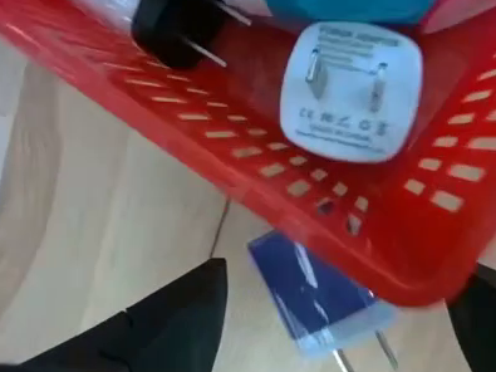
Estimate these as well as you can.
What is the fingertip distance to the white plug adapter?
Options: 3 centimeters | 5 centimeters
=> 5 centimeters
